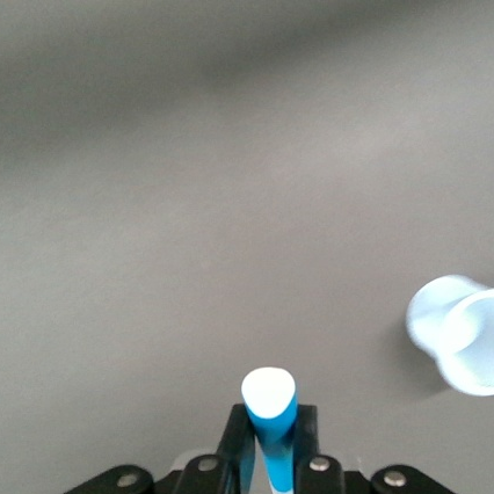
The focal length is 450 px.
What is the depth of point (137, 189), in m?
0.423
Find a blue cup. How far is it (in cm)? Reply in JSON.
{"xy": [479, 336], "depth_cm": 45.8}
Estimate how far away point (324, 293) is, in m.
0.452
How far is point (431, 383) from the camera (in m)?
0.476
